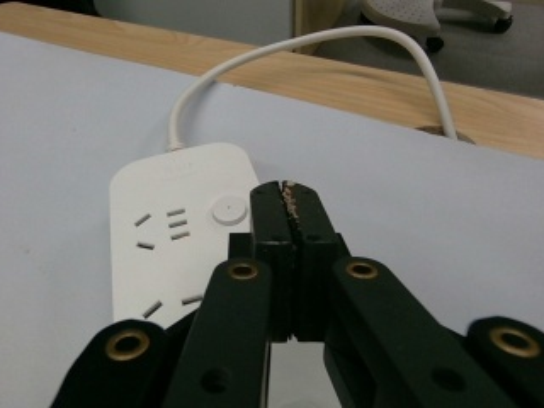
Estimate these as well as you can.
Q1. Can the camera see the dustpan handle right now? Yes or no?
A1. No.

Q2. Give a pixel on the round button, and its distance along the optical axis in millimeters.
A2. x=228, y=209, 154 mm

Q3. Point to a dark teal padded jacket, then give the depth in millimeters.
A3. No dark teal padded jacket in view, so I can't say.

